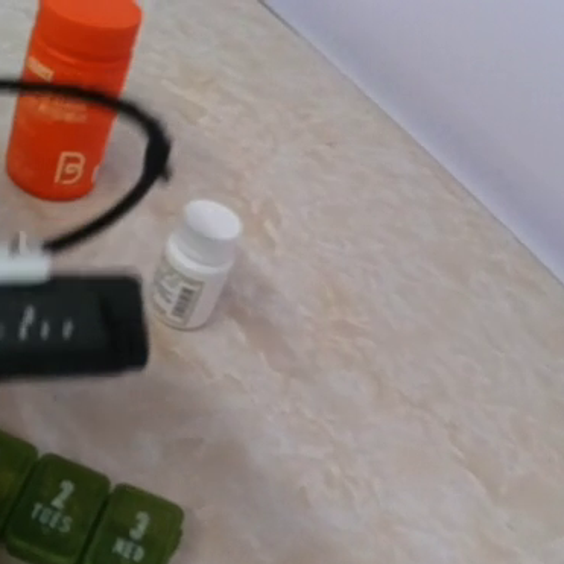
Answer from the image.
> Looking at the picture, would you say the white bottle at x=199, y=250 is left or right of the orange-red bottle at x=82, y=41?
right
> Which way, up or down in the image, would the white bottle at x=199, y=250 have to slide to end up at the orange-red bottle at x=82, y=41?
up
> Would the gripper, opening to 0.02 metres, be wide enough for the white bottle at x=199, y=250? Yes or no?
no
